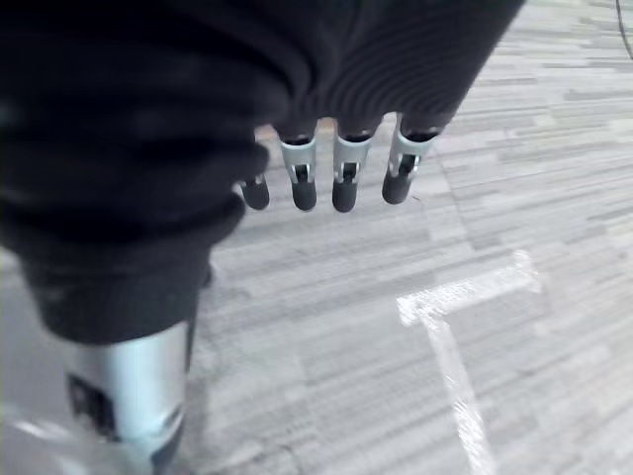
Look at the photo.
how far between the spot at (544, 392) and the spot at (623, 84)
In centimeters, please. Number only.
91.4
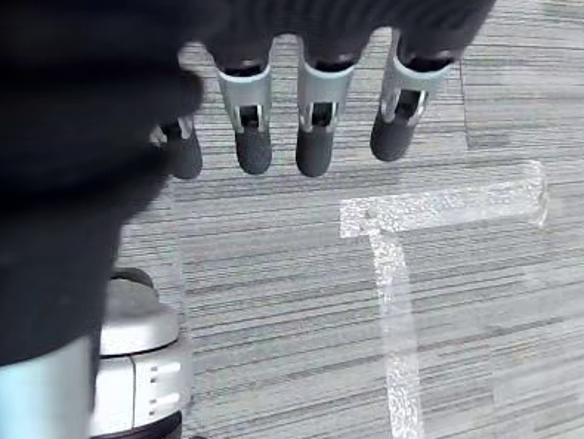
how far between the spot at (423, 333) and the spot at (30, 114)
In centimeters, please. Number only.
70.1
